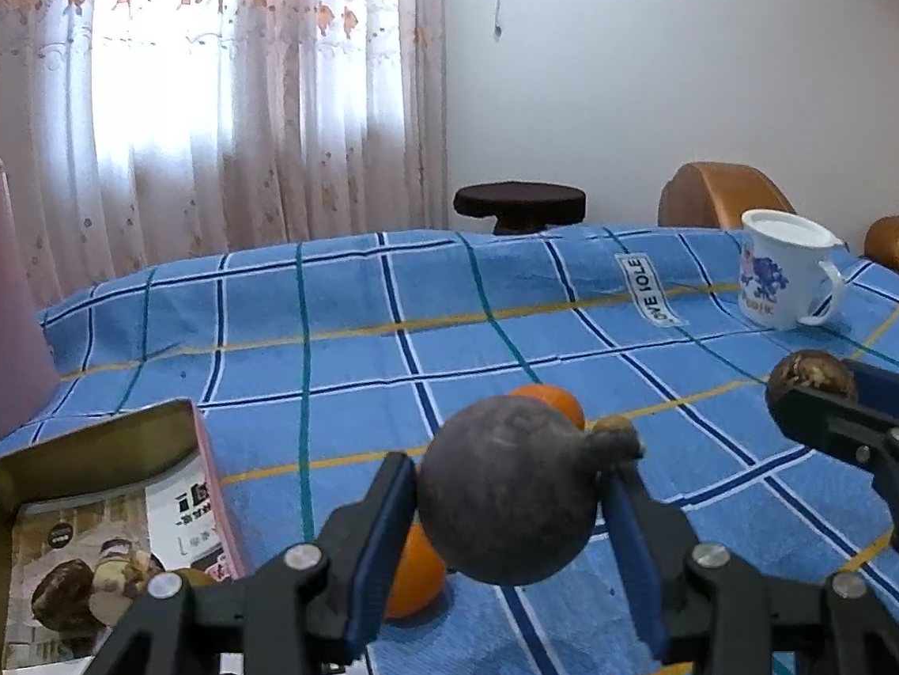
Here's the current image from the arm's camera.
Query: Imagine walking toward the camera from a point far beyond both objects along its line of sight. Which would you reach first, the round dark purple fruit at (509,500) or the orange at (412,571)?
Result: the orange
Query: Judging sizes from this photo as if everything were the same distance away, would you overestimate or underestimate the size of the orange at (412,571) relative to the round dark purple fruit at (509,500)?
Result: underestimate
